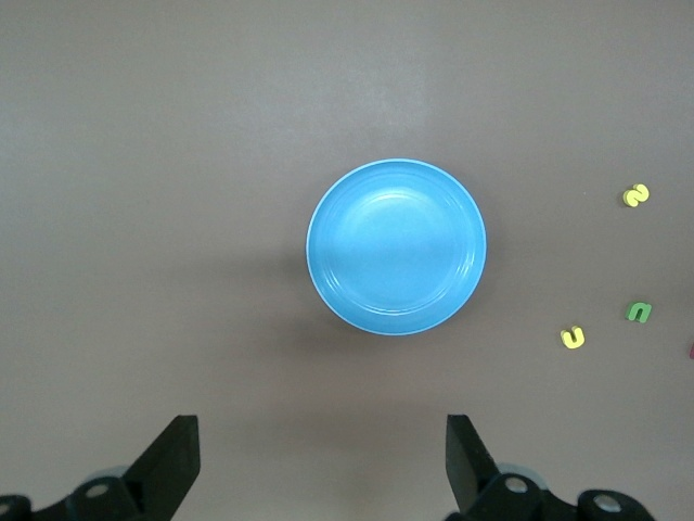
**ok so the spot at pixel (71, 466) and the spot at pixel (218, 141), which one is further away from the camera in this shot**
It's the spot at pixel (71, 466).

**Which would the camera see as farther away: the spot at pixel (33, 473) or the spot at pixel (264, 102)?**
The more distant is the spot at pixel (33, 473).

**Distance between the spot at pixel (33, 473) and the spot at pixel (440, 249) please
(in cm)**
About 58.6 cm.

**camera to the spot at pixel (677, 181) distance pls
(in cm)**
47.0 cm.

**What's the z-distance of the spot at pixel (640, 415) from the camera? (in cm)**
Depth: 53.1 cm.

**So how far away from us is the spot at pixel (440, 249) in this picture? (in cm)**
The spot at pixel (440, 249) sits about 47.9 cm away.

